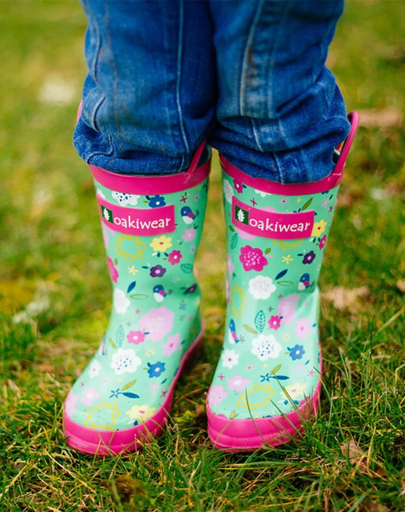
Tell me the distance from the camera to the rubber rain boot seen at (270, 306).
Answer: around 588 millimetres
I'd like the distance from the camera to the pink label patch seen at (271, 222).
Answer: around 565 millimetres
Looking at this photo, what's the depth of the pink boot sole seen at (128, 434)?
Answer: around 575 millimetres
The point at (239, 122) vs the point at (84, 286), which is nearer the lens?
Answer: the point at (239, 122)
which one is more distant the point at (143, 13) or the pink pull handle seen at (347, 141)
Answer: the pink pull handle seen at (347, 141)
